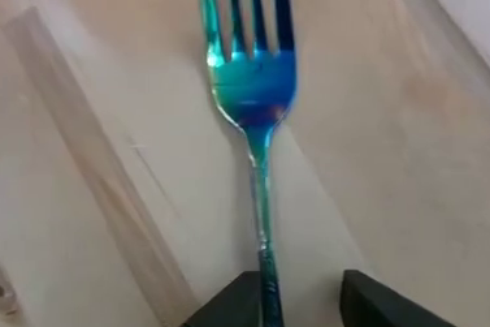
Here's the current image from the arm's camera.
| the blue-teal fork at pixel column 251, row 78 relative offset (hand frame) | left 1.5 cm, up 5.2 cm and forward 0.6 cm |
